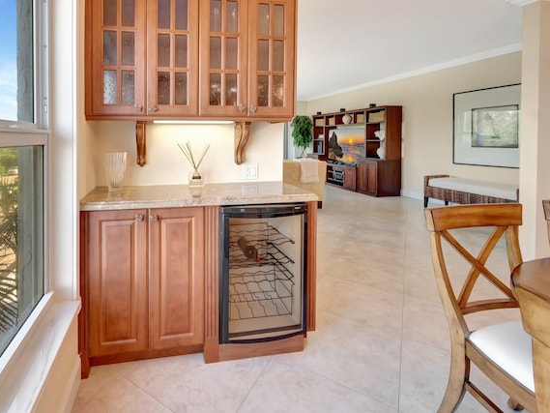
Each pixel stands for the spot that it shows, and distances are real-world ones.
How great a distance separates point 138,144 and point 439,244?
1.83 meters

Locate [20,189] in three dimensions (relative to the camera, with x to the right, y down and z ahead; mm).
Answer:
(-938, -64, 1490)

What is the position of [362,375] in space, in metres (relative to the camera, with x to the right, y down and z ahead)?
(0.45, 0.87, 2.09)

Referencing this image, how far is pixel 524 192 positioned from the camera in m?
3.89

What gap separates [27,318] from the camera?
5.11ft

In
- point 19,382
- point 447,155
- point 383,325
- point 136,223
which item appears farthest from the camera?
point 447,155

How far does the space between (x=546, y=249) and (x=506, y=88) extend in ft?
11.3

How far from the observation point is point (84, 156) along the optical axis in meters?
2.13

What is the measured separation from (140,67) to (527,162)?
3.52 metres

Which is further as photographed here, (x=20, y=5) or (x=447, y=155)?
(x=447, y=155)

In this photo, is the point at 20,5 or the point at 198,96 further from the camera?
the point at 198,96

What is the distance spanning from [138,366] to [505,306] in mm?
1813

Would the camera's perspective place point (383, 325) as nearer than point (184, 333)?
No

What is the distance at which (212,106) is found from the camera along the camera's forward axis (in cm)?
234

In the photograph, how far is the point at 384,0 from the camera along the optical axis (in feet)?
13.5

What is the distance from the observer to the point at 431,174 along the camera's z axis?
8.11 metres

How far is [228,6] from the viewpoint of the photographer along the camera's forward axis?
2.32 m

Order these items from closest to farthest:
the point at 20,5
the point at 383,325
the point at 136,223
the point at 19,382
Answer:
1. the point at 19,382
2. the point at 20,5
3. the point at 136,223
4. the point at 383,325

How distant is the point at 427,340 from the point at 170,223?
1670mm

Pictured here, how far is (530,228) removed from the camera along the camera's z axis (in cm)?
384

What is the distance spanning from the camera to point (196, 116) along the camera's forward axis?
2.33m

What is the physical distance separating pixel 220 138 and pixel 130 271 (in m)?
1.10

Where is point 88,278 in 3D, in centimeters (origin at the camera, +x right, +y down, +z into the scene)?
(-93, 36, 202)
